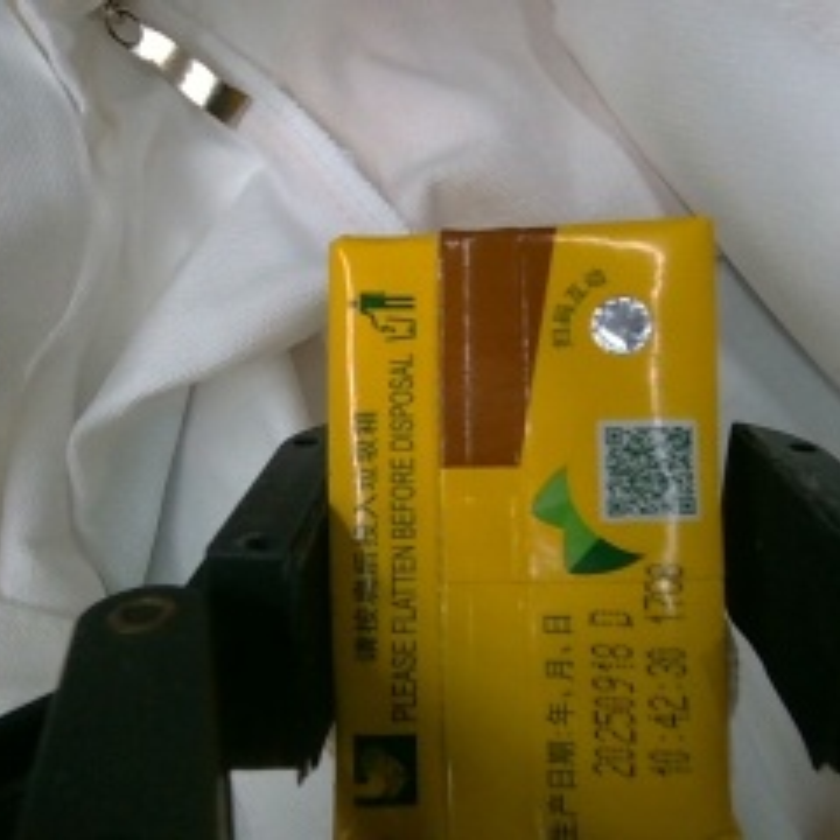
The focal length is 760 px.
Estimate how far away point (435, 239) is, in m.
0.08
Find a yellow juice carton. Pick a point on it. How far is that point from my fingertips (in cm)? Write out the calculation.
Where the fingertips would meet: at (528, 464), depth ≈ 11.2 cm
Yellow juice carton: at (526, 526), depth ≈ 7.5 cm
Forward = object depth - fingertip depth = 7.5 - 11.2 = -3.7 cm
Right of the fingertips ≈ -0.3 cm
Down from the fingertips ≈ 0.4 cm
Straight-line distance = √(forward² + right² + down²) = √((-3.7)² + (-0.3)² + 0.4²) = 3.7 cm
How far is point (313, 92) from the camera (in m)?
0.17
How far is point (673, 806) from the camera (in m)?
0.07
